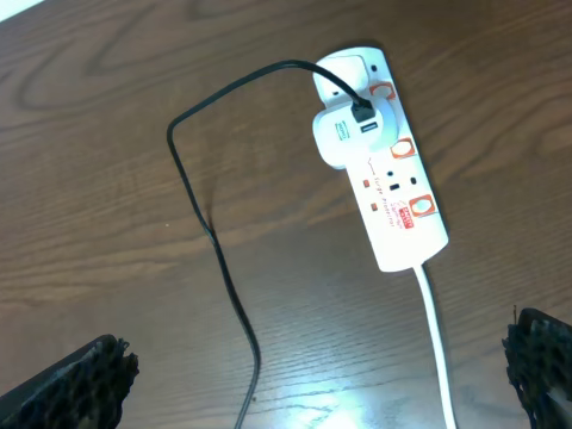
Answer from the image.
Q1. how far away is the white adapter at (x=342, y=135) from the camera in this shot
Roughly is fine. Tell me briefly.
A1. Approximately 32 cm.

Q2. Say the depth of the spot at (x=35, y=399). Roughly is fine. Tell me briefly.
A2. It's about 7 cm away.

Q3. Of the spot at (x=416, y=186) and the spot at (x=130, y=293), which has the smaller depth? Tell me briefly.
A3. The spot at (x=416, y=186) is nearer.

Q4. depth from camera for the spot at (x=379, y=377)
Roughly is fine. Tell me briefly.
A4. 36 cm.

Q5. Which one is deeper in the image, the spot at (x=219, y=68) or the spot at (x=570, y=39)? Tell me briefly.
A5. The spot at (x=219, y=68) is further.

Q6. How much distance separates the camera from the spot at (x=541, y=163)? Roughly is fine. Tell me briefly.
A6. Looks like 33 cm.

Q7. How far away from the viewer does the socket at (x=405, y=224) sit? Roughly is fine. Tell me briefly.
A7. 33 cm from the camera.

